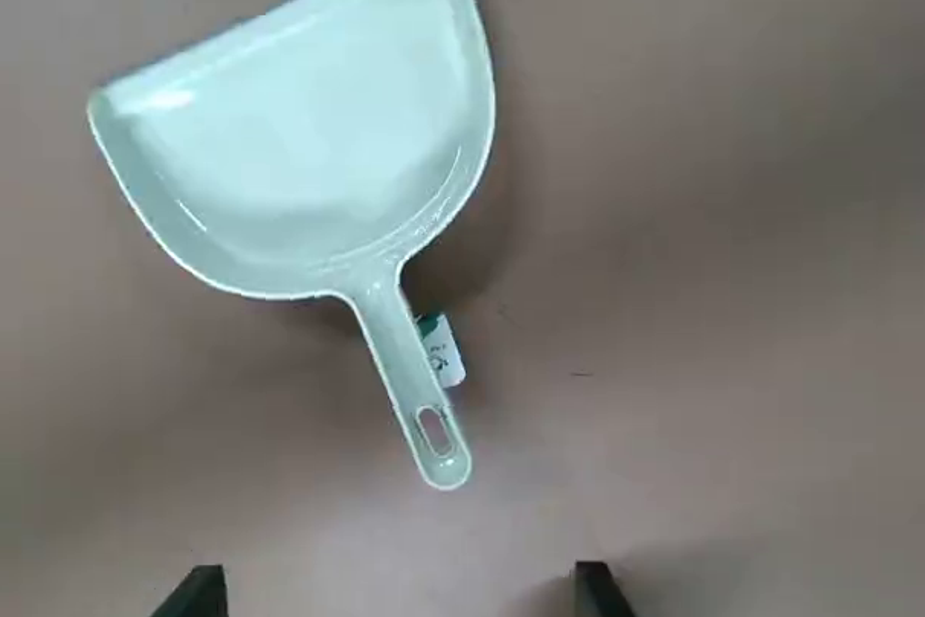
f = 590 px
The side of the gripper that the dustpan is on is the left.
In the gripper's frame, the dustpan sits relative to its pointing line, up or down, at 157 mm up.
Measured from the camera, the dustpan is 369 mm away.
